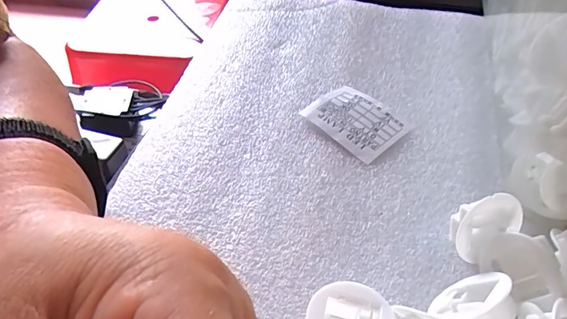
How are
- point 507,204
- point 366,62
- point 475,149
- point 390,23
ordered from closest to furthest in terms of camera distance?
point 507,204, point 475,149, point 366,62, point 390,23

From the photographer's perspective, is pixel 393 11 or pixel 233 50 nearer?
pixel 233 50

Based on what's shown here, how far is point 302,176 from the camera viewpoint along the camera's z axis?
237 millimetres

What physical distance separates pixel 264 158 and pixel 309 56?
0.097 metres

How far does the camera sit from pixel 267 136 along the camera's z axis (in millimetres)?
257

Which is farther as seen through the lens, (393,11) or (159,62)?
(159,62)

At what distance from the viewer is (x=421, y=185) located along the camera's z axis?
23.5 centimetres

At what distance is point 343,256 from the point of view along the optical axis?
205 mm

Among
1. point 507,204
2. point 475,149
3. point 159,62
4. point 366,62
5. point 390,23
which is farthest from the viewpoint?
point 159,62

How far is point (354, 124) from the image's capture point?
25.9 cm

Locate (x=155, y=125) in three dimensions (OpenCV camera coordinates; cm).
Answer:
(-7.5, -2.0, 26.2)

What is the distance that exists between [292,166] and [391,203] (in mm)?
55

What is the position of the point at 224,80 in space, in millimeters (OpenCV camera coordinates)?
(-38, -51, 291)

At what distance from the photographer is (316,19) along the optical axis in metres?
0.341

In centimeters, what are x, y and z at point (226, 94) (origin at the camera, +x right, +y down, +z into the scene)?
(-3.5, -4.1, 28.1)

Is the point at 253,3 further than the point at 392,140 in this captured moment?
Yes

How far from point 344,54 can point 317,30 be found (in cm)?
3.6

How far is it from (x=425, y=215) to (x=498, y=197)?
38 mm

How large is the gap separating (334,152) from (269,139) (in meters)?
0.037

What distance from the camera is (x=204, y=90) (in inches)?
11.17

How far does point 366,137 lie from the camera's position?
254mm

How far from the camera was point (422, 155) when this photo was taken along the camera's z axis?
0.250 m

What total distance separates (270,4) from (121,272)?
304 mm
